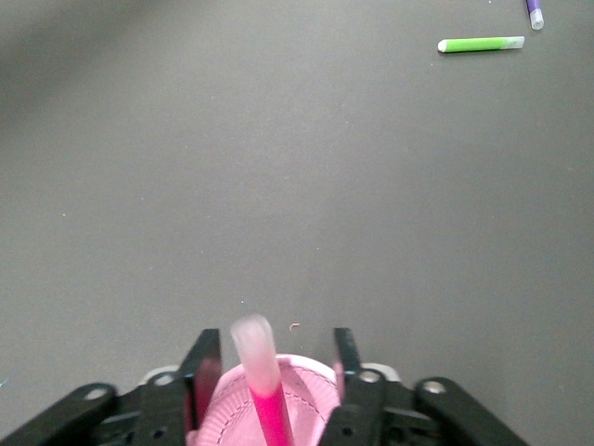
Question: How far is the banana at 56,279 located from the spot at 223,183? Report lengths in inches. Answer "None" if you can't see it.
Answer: None

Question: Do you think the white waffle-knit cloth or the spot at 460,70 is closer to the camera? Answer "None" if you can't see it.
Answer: None

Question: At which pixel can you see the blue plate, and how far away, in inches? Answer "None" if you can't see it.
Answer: None

Question: Estimate depth: the pink marker. Report lengths in inches. Answer "None" if you can't see it.
Answer: 5.8in

